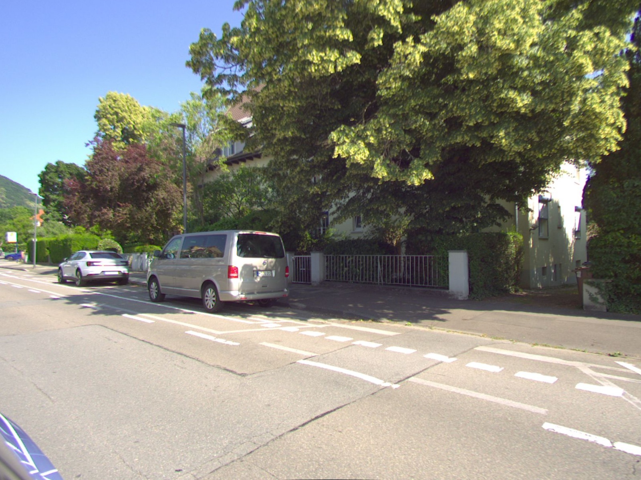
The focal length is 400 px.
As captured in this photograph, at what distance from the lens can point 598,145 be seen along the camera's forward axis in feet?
22.6

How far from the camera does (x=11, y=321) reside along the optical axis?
9043 millimetres

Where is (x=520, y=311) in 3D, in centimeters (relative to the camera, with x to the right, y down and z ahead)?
(446, 154, 875)

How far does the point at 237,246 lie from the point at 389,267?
6.10m

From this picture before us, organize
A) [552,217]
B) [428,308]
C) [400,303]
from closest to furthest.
1. [428,308]
2. [400,303]
3. [552,217]

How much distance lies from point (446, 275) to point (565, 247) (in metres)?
11.5

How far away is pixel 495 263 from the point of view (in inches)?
438

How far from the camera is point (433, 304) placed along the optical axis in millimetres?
10099

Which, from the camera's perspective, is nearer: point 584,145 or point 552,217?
point 584,145

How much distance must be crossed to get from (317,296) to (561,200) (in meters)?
13.6

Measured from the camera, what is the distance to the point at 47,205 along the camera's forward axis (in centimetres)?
5468

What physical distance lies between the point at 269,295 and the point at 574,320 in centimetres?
650

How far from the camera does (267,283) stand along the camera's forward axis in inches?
378

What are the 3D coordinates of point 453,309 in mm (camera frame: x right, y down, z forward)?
(3168, 1613, 9378)

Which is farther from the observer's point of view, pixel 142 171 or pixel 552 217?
pixel 142 171

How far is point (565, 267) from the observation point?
18.7 meters

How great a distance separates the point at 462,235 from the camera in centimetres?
1074

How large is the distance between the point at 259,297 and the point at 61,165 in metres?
56.0

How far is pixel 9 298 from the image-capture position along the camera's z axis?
13812mm

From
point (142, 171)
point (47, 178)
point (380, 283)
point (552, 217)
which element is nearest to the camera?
point (380, 283)

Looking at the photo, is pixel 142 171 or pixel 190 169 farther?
pixel 142 171

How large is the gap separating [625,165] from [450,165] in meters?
3.75

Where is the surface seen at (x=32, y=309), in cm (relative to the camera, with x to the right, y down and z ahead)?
(-765, 179, 1092)
